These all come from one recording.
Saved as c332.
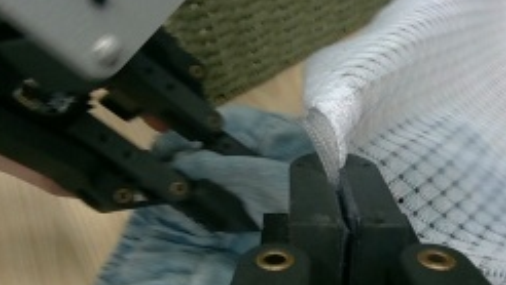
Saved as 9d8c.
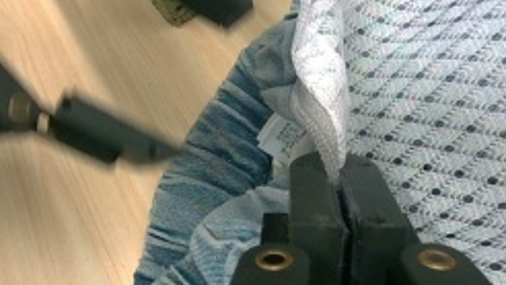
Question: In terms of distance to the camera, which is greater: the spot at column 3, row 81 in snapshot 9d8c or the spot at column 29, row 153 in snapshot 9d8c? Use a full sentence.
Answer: Comparing the spot at column 29, row 153 in snapshot 9d8c and the spot at column 3, row 81 in snapshot 9d8c, the more distant object is the spot at column 29, row 153 in snapshot 9d8c.

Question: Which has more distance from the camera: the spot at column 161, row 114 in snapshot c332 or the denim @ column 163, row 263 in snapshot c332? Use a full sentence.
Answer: Between the denim @ column 163, row 263 in snapshot c332 and the spot at column 161, row 114 in snapshot c332, the one lying at greater depth is the denim @ column 163, row 263 in snapshot c332.

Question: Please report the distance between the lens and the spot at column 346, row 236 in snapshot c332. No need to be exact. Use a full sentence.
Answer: The distance from the camera to the spot at column 346, row 236 in snapshot c332 is 3 inches.

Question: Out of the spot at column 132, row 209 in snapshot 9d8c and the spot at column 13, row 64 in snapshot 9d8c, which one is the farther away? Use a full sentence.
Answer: Between the spot at column 13, row 64 in snapshot 9d8c and the spot at column 132, row 209 in snapshot 9d8c, the one that lies farther from the camera is the spot at column 13, row 64 in snapshot 9d8c.

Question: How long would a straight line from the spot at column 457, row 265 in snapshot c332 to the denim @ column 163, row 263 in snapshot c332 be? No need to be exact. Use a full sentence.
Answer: Measured point to point, the spot at column 457, row 265 in snapshot c332 and the denim @ column 163, row 263 in snapshot c332 are 8 inches apart.

